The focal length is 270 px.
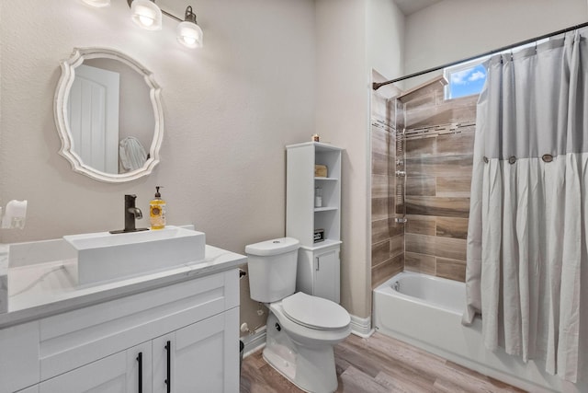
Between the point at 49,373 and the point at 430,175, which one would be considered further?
the point at 430,175

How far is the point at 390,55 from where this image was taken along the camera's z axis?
2545 mm

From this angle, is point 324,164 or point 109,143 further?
point 324,164

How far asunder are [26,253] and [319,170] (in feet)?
5.92

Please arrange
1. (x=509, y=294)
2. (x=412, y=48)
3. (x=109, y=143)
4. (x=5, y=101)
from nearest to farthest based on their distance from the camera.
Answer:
(x=5, y=101), (x=109, y=143), (x=509, y=294), (x=412, y=48)

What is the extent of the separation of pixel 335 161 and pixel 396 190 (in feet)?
2.56

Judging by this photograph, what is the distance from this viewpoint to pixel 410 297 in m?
2.14

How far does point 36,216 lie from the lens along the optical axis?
1.14 metres

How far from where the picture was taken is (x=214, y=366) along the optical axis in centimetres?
117

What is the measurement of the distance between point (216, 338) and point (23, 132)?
3.89 feet

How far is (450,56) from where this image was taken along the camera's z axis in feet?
8.31

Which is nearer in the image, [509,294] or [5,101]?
[5,101]

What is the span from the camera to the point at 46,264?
1.14 meters

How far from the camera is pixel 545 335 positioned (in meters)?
1.61

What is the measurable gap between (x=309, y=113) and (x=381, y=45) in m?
0.88

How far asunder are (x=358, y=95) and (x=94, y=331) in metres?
2.23

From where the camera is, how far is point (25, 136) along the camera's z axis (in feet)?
3.67

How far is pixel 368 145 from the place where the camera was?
2227 millimetres

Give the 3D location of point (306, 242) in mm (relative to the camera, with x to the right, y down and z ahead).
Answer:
(97, 360, 2094)

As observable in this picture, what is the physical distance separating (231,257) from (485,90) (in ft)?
6.68

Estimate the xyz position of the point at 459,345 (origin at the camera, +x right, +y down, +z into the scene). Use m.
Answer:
(1.16, 1.04, 1.86)

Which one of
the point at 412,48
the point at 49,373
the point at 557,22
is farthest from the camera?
the point at 412,48

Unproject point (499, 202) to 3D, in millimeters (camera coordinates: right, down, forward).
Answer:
(1323, 36, 1722)
